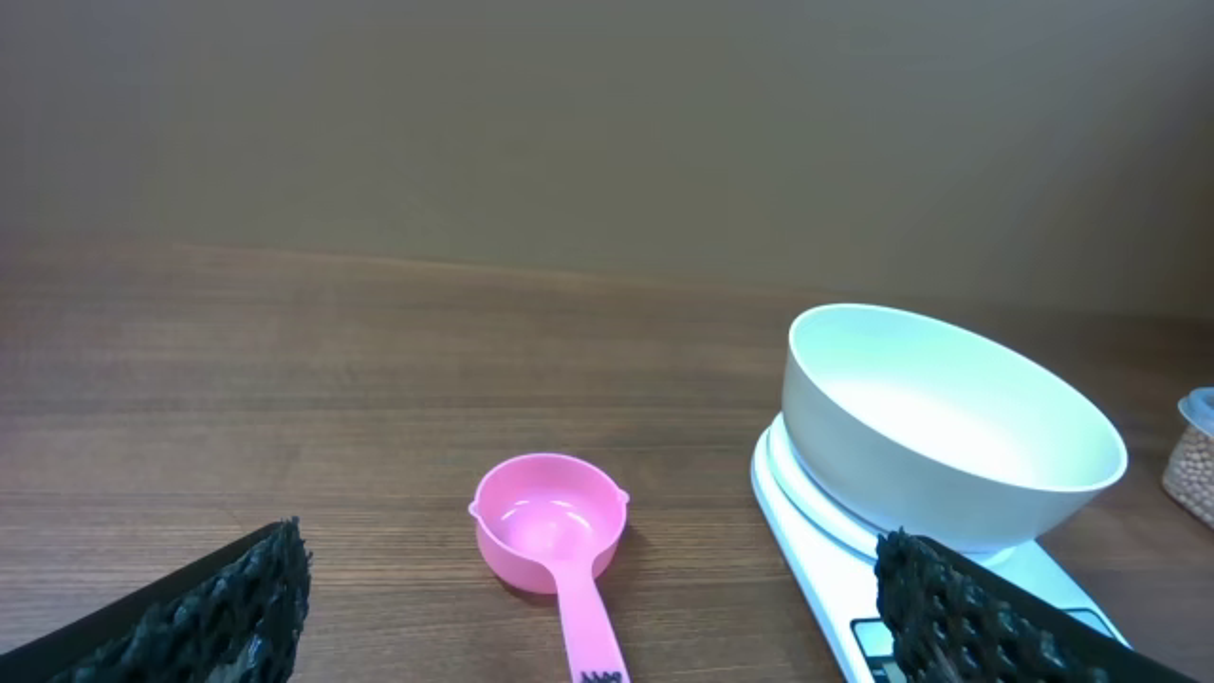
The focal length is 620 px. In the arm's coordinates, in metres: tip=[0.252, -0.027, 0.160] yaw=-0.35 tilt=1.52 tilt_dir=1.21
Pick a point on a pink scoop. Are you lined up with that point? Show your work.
Pink scoop: at (551, 505)
Going straight down, the gripper lands: below the image
Offset right in the image ≈ -0.007 m
Offset up in the image ≈ 0.182 m
Image right, in the arm's axes = (cos(yaw), sin(yaw)) = (cos(-0.35), sin(-0.35)) = (0.939, -0.343)
Image up, in the arm's axes = (-sin(yaw), cos(yaw)) = (0.343, 0.939)
Move = offset right · image right + offset up · image up = -0.007 · (0.939, -0.343) + 0.182 · (0.343, 0.939) = (0.056, 0.173) m
Goal = tip + move = (0.252, -0.027) + (0.056, 0.173) = (0.308, 0.146) m
Distance to move = √(0.056² + 0.173²) = 0.182 m
Lined up (within 0.02 m)? 0.182 ≥ 0.02, so no
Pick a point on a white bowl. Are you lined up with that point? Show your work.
White bowl: at (958, 446)
Going straight down, the gripper lands: below the image
Offset right in the image ≈ 0.241 m
Offset up in the image ≈ 0.236 m
Image right, in the arm's axes = (cos(yaw), sin(yaw)) = (cos(-0.35), sin(-0.35)) = (0.939, -0.343)
Image up, in the arm's axes = (-sin(yaw), cos(yaw)) = (0.343, 0.939)
Move = offset right · image right + offset up · image up = 0.241 · (0.939, -0.343) + 0.236 · (0.343, 0.939) = (0.307, 0.139) m
Goal = tip + move = (0.252, -0.027) + (0.307, 0.139) = (0.559, 0.112) m
Distance to move = √(0.307² + 0.139²) = 0.337 m
Lined up (within 0.02 m)? 0.337 ≥ 0.02, so no
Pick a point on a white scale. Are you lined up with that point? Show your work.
White scale: at (827, 539)
Going straight down, the gripper lands: below the image
Offset right in the image ≈ 0.137 m
Offset up in the image ≈ 0.162 m
Image right, in the arm's axes = (cos(yaw), sin(yaw)) = (cos(-0.35), sin(-0.35)) = (0.939, -0.343)
Image up, in the arm's axes = (-sin(yaw), cos(yaw)) = (0.343, 0.939)
Move = offset right · image right + offset up · image up = 0.137 · (0.939, -0.343) + 0.162 · (0.343, 0.939) = (0.184, 0.105) m
Goal = tip + move = (0.252, -0.027) + (0.184, 0.105) = (0.436, 0.078) m
Distance to move = √(0.184² + 0.105²) = 0.212 m
Lined up (within 0.02 m)? 0.212 ≥ 0.02, so no
